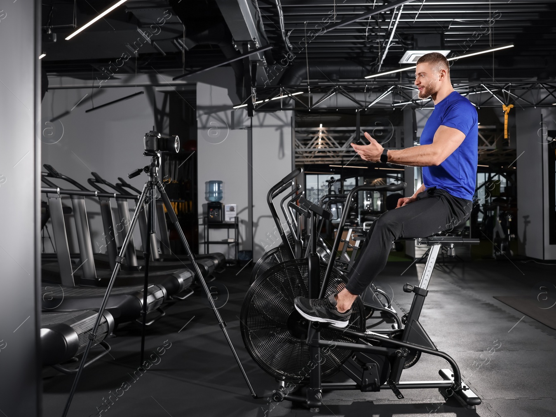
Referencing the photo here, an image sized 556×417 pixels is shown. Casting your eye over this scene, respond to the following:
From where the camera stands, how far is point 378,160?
6.57 ft

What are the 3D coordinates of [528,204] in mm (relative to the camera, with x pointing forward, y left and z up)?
(9385, -5659, 88)

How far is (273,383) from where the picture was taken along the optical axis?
8.71 ft

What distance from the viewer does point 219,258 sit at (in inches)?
277

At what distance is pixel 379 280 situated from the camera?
6772mm

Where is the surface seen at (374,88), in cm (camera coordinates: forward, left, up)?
(848, -193, 241)

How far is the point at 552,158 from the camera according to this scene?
9067mm

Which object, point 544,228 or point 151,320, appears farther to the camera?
point 544,228

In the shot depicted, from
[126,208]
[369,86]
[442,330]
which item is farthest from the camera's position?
[369,86]

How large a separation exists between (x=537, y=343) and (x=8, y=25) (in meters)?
3.93

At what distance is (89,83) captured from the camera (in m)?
9.92

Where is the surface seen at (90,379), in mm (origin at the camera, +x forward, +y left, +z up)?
(2737, 1184, -1083)

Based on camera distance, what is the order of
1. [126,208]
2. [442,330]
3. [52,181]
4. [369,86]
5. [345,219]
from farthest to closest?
[52,181] > [369,86] > [126,208] > [442,330] > [345,219]

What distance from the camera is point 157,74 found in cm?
982

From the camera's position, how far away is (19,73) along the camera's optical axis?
130cm

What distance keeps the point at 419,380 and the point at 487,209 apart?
9645 millimetres

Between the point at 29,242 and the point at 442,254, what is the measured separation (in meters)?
9.04

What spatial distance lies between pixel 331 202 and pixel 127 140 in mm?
7589

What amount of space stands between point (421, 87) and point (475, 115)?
1.10ft

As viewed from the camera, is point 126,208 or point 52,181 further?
point 52,181

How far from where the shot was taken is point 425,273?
230 centimetres

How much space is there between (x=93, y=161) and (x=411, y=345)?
923cm
